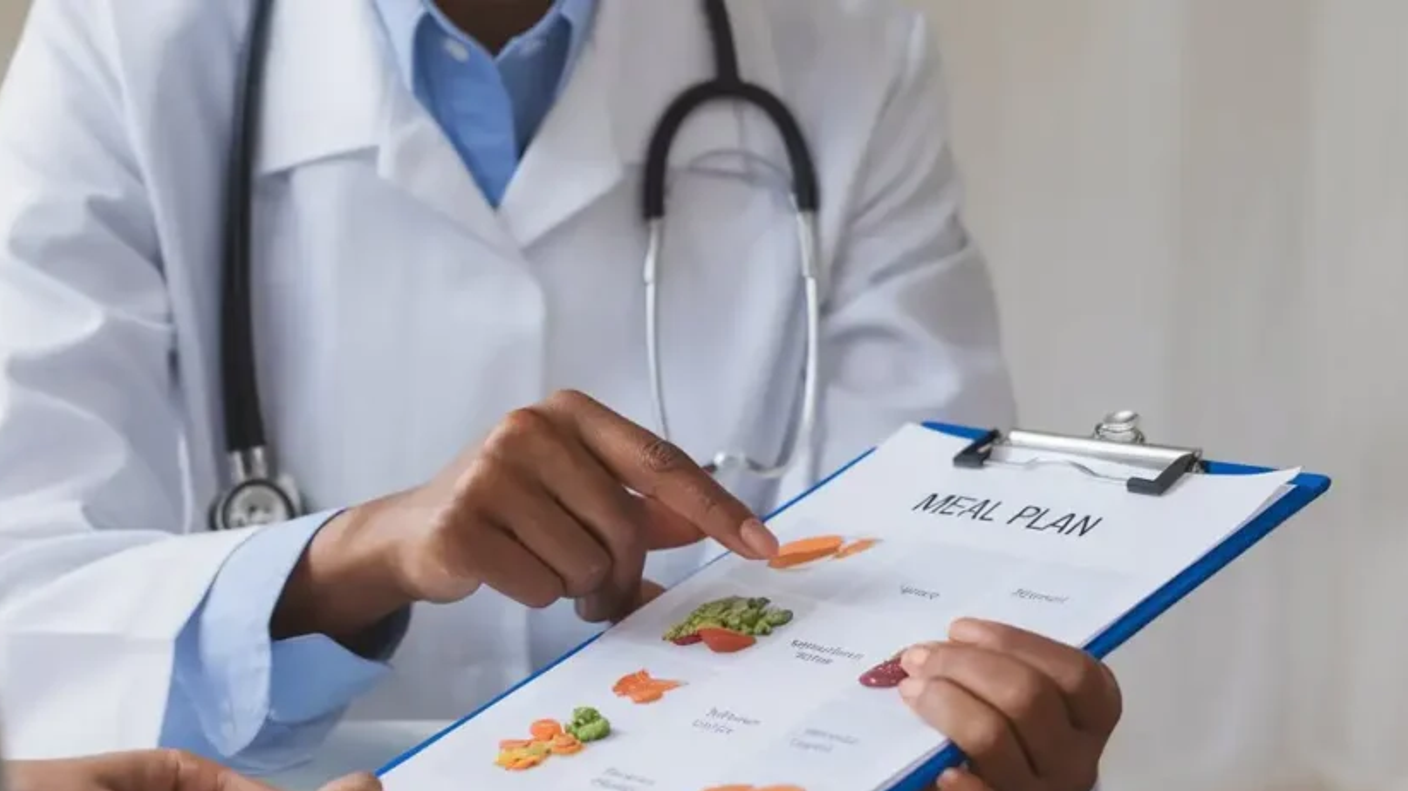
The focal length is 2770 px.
straight-line distance the clipboard at (905, 790) to the metal clipboard clip at (1091, 447) - 23.0 cm
the printed meal plan page at (804, 658) to the spot at (5, 411) straight line - 44.0 cm
the spot at (595, 343) depth - 138.4 cm
the printed meal plan page at (804, 658) distance to camera - 102.5 cm
range delta the spot at (5, 411) minus the metal clipboard clip at (1091, 447) - 16.9 cm
the clipboard at (905, 790) vs the spot at (185, 278) closest - The clipboard at (905, 790)
